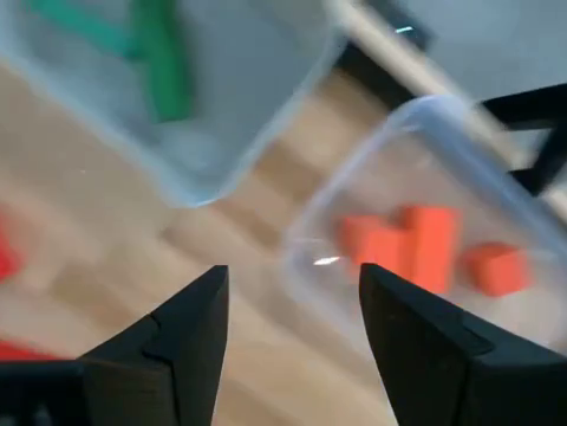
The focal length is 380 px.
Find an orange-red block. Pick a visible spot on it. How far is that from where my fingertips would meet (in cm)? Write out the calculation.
Where the fingertips would meet: at (300, 278), depth ≈ 10.9 cm
Orange-red block: at (495, 260), depth ≈ 28.4 cm
Forward = object depth - fingertip depth = 28.4 - 10.9 = 17.5 cm
Right of the fingertips ≈ 16.3 cm
Down from the fingertips ≈ 1.7 cm
Straight-line distance = √(forward² + right² + down²) = √(17.5² + 16.3² + 1.7²) = 24.0 cm
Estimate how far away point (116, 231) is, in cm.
29.5
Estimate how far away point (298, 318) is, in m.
0.308
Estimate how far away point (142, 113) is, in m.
0.281
